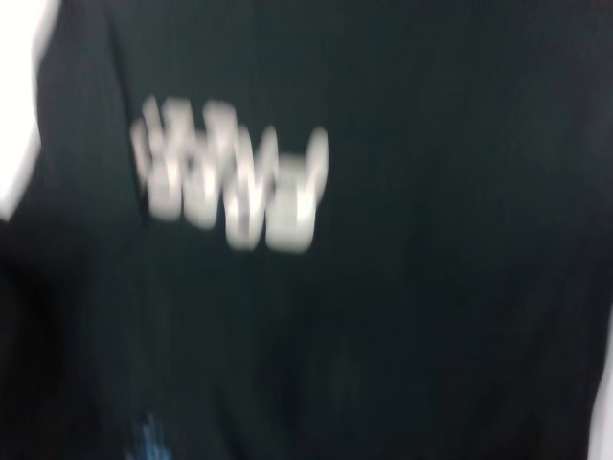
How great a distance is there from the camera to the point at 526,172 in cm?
24.3

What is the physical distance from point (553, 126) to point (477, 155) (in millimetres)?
32

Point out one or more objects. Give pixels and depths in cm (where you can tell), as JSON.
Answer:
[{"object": "blue neck label", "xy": [145, 442]}, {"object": "lettering", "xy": [231, 183]}, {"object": "shirt", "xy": [431, 241], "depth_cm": 25.7}]

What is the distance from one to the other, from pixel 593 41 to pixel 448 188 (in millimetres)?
81

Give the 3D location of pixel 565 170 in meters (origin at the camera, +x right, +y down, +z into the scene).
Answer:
(0.102, -0.025, 0.235)

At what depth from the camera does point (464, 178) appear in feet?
0.835

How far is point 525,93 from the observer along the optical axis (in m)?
0.247

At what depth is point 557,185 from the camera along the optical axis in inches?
9.31

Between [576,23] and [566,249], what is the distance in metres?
0.093

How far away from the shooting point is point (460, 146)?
257mm

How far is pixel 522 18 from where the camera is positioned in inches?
9.92

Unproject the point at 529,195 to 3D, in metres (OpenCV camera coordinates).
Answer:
(0.090, -0.015, 0.241)

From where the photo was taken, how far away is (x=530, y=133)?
0.244 meters

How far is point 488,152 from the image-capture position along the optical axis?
0.825 feet
